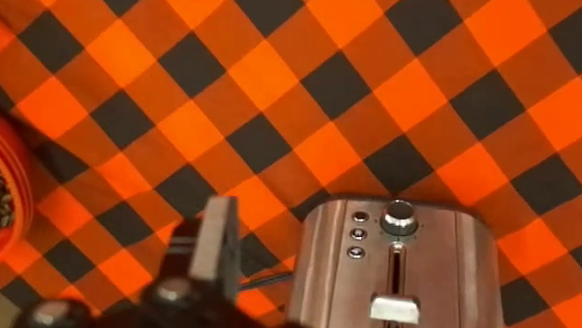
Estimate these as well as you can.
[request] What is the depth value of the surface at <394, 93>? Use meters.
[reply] 0.49 m
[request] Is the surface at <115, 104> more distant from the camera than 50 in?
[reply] No
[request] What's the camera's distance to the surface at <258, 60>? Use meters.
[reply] 0.50 m
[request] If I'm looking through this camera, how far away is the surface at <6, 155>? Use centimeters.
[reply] 51 cm
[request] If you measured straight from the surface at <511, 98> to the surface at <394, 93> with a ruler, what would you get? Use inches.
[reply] 3 in
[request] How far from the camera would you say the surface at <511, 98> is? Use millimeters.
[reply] 476 mm
